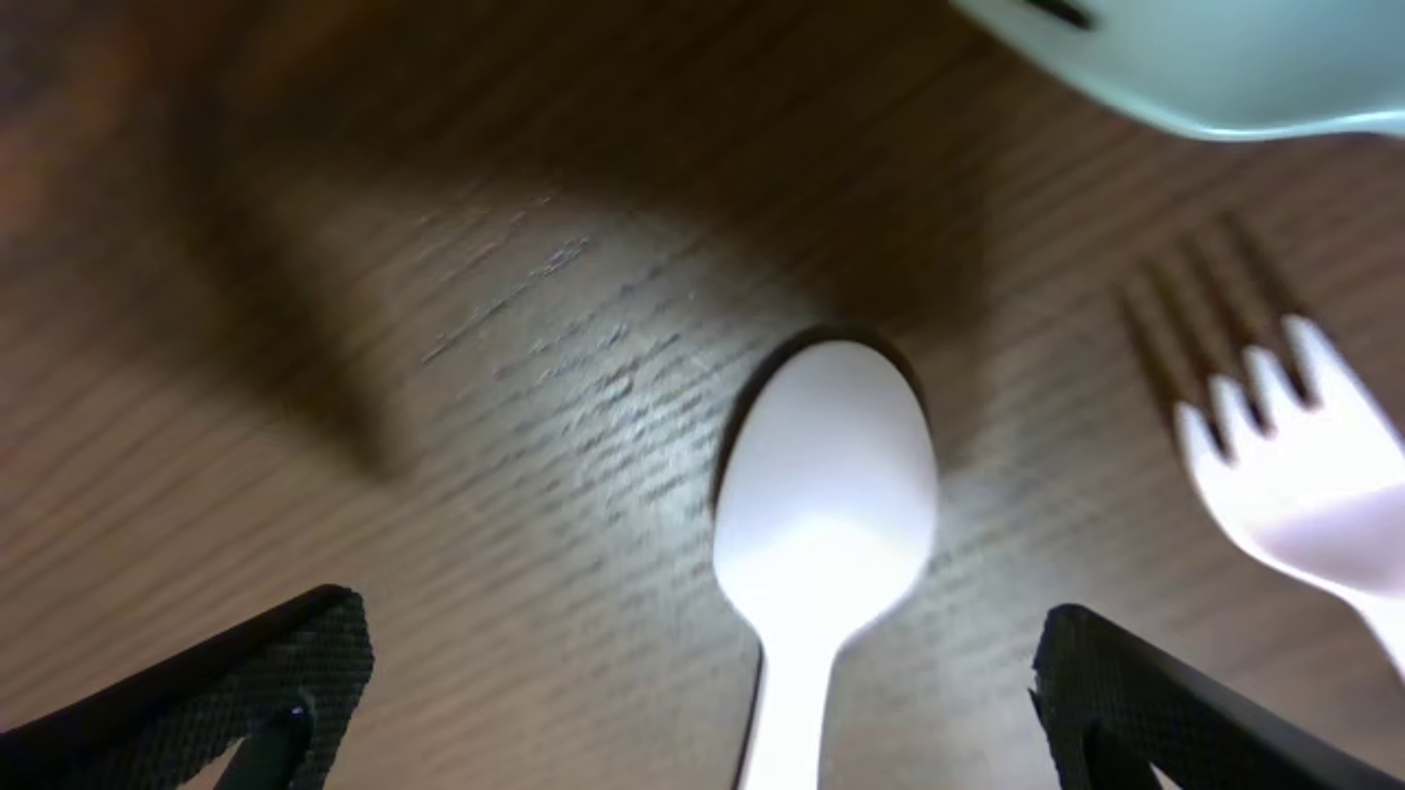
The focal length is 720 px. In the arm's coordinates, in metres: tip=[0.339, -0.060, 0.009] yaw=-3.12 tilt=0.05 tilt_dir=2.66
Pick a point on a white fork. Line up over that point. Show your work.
White fork: pixel (1296, 505)
Spot straight below the gripper: (689, 545)
Gap right in the picture ≈ 0.095 m
Gap up in the picture ≈ 0.009 m
Picture right, in the arm's axes = (cos(yaw), sin(yaw)) = (cos(-3.12), sin(-3.12)) = (-1.000, -0.022)
Picture up, in the arm's axes = (-sin(yaw), cos(yaw)) = (0.022, -1.000)
Move = gap right · picture right + gap up · picture up = 0.095 · (-1.000, -0.022) + 0.009 · (0.022, -1.000) = (-0.095, -0.011) m
Target = tip + move = (0.339, -0.060) + (-0.095, -0.011) = (0.244, -0.071) m
Length of the move = √((-0.095)² + (-0.011)²) = 0.096 m
Lined up before the move (within 0.02 m)? 0.096 ≥ 0.02, so no
